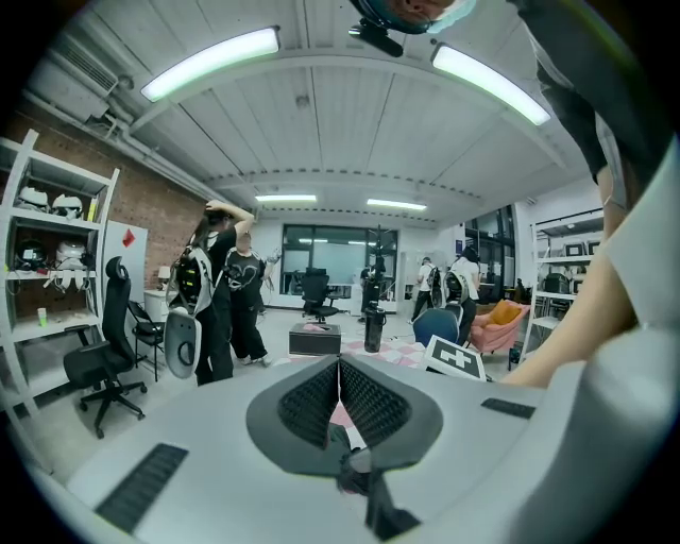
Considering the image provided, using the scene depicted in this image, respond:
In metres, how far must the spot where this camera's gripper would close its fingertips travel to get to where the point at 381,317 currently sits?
0.58

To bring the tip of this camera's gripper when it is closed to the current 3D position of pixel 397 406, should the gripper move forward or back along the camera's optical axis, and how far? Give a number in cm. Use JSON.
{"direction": "back", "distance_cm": 4.1}

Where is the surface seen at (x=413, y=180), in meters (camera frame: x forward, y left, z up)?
(2.586, -1.384, 1.718)

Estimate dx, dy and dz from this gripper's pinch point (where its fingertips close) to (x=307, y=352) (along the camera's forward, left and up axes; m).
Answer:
(0.474, 0.132, -0.260)

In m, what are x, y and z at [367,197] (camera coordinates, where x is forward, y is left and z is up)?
(3.489, -0.644, 1.748)

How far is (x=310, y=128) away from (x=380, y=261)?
1.92 m

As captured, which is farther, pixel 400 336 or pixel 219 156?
pixel 400 336

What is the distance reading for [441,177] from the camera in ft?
7.76

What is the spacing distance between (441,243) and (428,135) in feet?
12.61

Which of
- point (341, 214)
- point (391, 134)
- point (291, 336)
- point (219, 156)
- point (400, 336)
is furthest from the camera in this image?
point (341, 214)

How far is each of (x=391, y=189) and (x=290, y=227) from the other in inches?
123.29

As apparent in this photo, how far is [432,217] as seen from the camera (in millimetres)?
4187

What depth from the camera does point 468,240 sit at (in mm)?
4782

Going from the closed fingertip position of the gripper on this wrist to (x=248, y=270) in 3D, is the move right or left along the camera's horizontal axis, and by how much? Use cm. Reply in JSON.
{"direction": "left", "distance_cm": 98.1}

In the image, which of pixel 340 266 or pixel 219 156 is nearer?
pixel 219 156

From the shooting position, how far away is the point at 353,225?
4.64 meters

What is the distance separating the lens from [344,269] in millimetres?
4692

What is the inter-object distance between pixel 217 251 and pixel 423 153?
109.36 inches

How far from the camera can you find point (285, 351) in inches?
88.54

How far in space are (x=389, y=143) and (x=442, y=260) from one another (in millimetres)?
3600

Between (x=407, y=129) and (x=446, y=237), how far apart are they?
13.596 feet

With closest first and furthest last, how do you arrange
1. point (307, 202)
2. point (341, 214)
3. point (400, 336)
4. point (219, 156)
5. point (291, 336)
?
1. point (291, 336)
2. point (219, 156)
3. point (400, 336)
4. point (307, 202)
5. point (341, 214)

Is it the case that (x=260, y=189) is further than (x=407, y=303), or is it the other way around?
(x=407, y=303)

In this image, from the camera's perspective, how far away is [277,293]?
4632 mm

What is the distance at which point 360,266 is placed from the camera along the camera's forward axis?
15.391 ft

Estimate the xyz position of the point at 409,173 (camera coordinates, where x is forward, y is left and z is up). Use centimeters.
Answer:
(243.1, -123.5, 173.8)

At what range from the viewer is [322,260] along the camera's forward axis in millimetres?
4679
